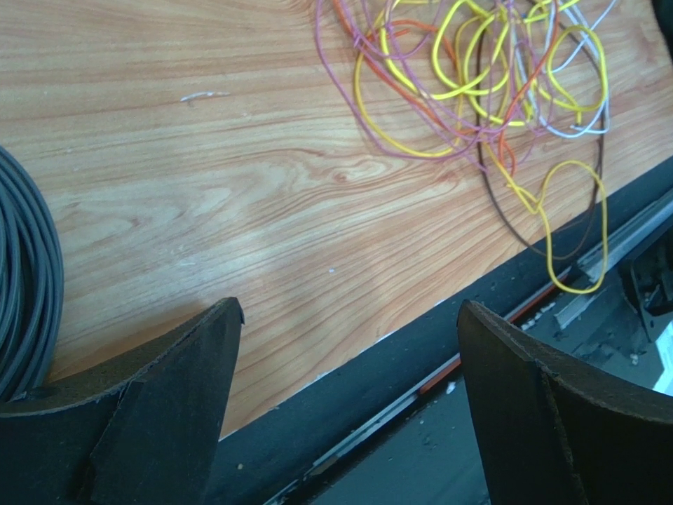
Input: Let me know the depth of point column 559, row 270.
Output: 0.304 m.
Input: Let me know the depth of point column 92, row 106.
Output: 0.147 m.
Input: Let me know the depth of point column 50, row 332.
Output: 0.130 m.
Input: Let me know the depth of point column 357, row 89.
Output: 0.210 m.
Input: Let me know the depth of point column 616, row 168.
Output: 0.364 m.
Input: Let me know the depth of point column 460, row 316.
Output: 0.145 m.
